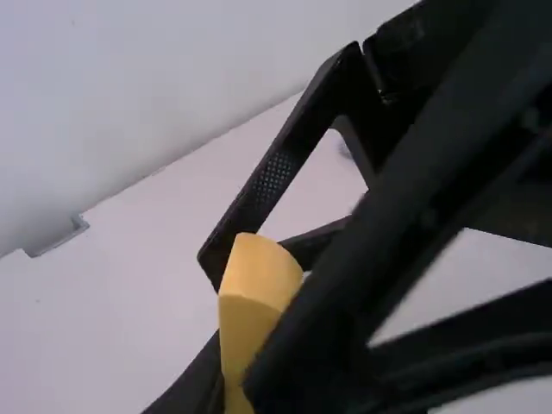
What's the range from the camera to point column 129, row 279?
Somewhere near 34.0 cm.
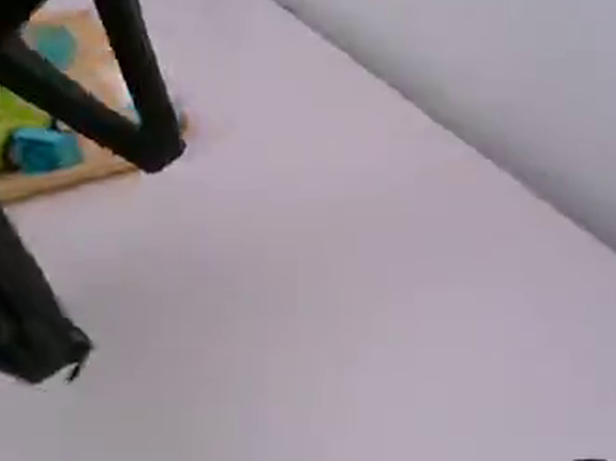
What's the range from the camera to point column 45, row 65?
Somewhere near 21.7 cm.
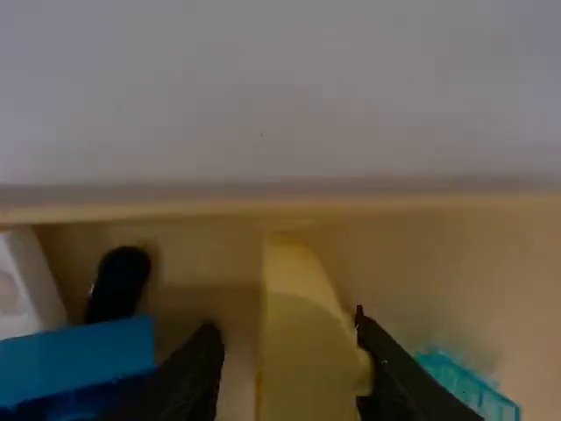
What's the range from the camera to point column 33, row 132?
Somewhere near 8.4 cm.
